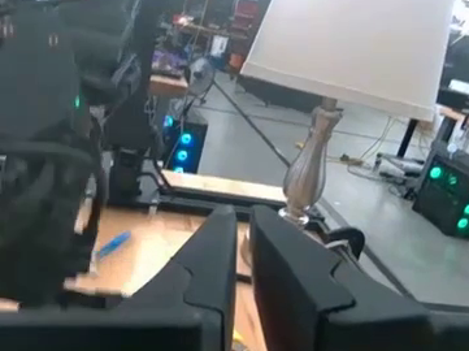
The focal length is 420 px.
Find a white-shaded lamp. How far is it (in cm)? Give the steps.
Pixel: (350, 44)
Edge pixels: (251, 51), (437, 87)
Apparent span = sqrt((437 - 251)**2 + (87 - 51)**2) = 189 px
Physical span ~ 23.1 cm
Distance = focal length * physical span / apparent span = 420 * 23.1 / 189 = 51.3 cm
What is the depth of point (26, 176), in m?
0.250
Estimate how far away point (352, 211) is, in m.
3.474
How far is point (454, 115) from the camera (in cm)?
368.5
